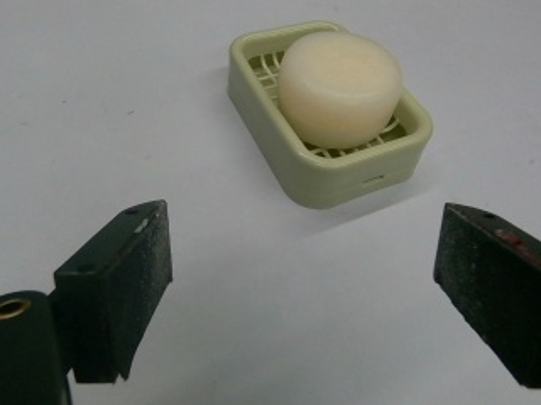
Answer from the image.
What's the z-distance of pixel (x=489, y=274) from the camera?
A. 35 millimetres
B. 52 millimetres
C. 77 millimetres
C. 77 millimetres
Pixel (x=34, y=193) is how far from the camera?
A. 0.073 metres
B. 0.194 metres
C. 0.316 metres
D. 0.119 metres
B. 0.194 metres
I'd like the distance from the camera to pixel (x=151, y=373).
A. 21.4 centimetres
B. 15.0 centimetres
B. 15.0 centimetres
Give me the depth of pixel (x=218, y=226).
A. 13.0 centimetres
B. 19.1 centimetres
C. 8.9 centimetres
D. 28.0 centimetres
B. 19.1 centimetres
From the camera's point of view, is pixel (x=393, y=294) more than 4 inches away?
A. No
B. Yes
B. Yes
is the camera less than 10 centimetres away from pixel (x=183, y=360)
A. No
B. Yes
A. No
